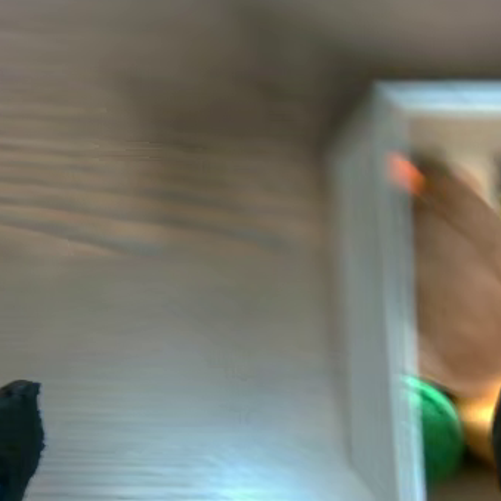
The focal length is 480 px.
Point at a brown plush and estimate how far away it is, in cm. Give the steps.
Pixel: (488, 311)
Opposite edges: (484, 202), (491, 388)
Span in pixels = sqrt((491 - 484)^2 + (388 - 202)^2) = 186 px
Real span: about 8.7 cm
Depth = focal length * real span / span in pixels = 480 * 8.7 / 186 = 22.5 cm
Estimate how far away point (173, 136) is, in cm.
29.4
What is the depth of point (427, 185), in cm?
24.7
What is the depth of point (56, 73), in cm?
29.1
